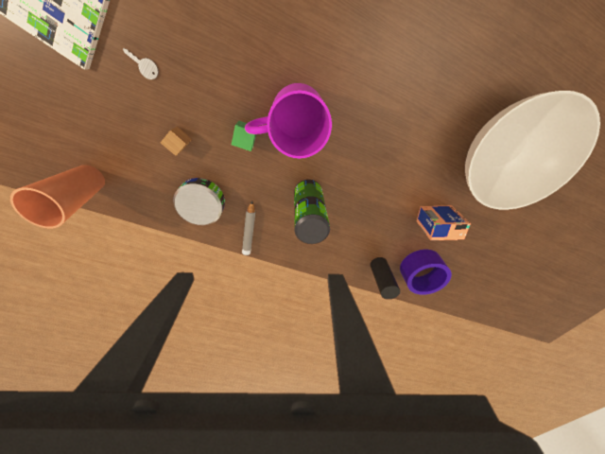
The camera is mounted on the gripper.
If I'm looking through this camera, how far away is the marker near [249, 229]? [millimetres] 512 millimetres
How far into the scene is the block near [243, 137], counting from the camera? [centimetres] 40.0 centimetres
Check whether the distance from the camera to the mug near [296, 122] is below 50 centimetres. yep
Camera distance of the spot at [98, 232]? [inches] 56.3 inches
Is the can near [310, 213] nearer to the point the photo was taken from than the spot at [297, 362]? yep
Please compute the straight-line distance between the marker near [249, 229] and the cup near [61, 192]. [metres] 0.285 metres
